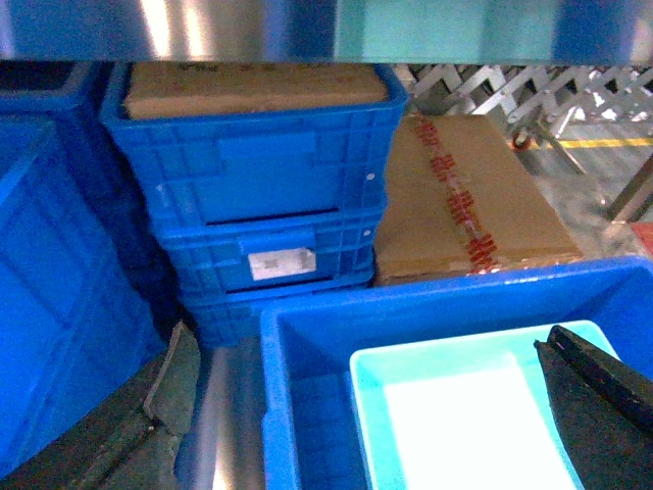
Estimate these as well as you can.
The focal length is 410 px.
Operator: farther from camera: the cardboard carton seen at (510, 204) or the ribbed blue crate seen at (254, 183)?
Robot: the cardboard carton
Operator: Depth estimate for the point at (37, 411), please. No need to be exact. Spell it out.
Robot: thirty-seven centimetres
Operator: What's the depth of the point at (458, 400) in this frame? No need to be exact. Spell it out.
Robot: fifty-four centimetres
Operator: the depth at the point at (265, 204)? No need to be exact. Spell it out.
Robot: fifty-three centimetres
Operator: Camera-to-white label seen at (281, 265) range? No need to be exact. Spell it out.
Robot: sixty-one centimetres
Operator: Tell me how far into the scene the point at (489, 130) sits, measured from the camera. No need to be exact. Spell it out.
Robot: ninety-six centimetres
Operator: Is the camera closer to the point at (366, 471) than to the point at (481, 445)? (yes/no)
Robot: yes
